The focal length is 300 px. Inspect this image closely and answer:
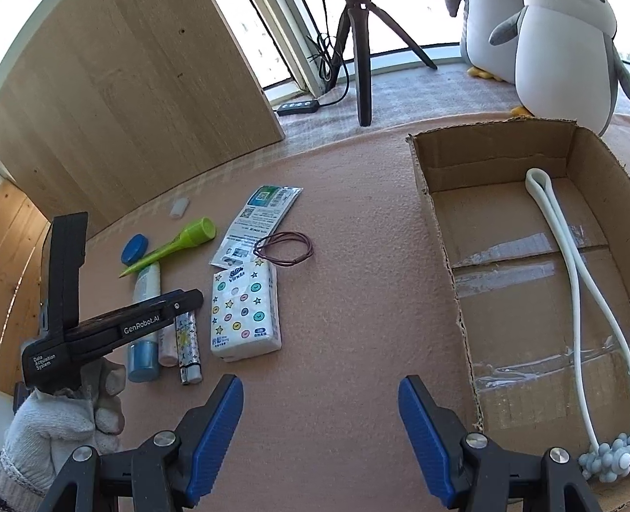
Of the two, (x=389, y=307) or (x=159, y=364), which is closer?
(x=389, y=307)

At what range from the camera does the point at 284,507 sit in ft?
0.497

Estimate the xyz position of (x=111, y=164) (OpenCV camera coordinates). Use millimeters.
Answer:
(-337, -168, 404)

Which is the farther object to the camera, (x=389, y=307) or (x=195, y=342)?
(x=195, y=342)

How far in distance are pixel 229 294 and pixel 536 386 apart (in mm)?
233

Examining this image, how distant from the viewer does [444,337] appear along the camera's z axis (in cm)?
18.3

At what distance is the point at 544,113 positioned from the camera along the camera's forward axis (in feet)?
0.741

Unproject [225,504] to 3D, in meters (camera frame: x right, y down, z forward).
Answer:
(-0.071, 0.186, 0.163)

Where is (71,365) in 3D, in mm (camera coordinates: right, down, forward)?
(-159, 63, 137)

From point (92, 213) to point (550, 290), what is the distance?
691mm

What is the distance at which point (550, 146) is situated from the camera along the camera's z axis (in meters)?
0.188

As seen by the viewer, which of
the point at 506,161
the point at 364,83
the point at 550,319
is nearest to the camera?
the point at 550,319

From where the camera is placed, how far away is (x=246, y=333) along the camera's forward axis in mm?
208

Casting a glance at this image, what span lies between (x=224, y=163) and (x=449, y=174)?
317mm

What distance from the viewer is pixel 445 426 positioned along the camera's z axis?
73 millimetres

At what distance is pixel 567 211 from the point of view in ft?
0.616

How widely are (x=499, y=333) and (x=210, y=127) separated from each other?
40.9 cm

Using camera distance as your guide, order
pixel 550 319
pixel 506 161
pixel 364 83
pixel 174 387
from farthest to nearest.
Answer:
pixel 364 83 → pixel 174 387 → pixel 506 161 → pixel 550 319

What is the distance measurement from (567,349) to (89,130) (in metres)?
0.631

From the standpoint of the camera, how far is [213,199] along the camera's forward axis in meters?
0.374

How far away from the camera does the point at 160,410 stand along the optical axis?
0.231 meters

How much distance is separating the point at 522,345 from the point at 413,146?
15.5cm

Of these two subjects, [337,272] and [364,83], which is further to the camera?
[364,83]
